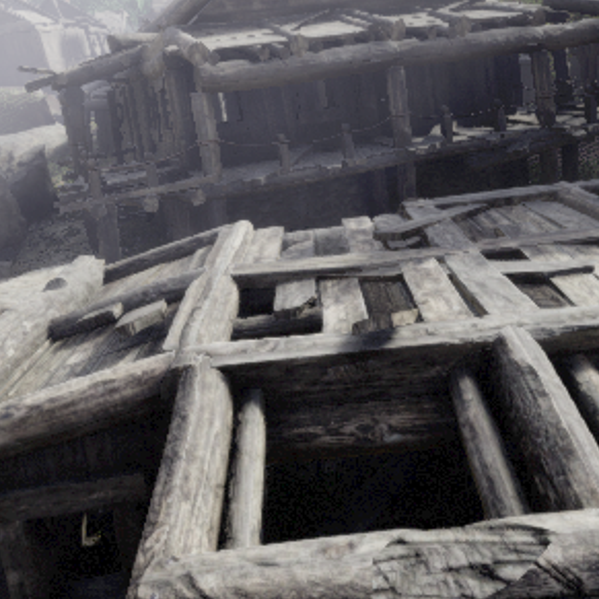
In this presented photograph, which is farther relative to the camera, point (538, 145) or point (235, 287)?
point (538, 145)

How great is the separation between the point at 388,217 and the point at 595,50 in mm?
24092

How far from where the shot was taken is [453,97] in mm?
21177

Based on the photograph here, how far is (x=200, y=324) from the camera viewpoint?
17.4 feet

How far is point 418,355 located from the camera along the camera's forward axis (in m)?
4.55

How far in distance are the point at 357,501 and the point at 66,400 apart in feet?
13.7

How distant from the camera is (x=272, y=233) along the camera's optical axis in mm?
8805

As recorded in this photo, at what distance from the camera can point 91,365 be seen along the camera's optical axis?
5759mm

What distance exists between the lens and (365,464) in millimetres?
8678

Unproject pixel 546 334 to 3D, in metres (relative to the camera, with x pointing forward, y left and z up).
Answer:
(4.54, -1.72, -0.25)

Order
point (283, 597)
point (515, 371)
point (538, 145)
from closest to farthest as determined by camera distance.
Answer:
point (283, 597)
point (515, 371)
point (538, 145)

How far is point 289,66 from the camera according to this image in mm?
14428

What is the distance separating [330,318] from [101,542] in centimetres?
450

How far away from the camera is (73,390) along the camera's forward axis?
4819 millimetres

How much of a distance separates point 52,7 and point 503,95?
206ft

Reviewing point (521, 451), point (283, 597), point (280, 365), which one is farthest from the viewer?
point (280, 365)

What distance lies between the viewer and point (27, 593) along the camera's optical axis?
5.20 meters

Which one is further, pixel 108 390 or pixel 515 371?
pixel 108 390

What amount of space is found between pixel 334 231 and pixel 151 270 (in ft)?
7.97

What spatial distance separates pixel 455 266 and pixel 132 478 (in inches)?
134

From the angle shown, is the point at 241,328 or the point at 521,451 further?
the point at 241,328

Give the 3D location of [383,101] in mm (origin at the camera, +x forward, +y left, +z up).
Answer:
(17681, -2233, 5111)

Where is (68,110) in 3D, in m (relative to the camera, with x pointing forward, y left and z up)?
(19.53, 6.57, 5.34)
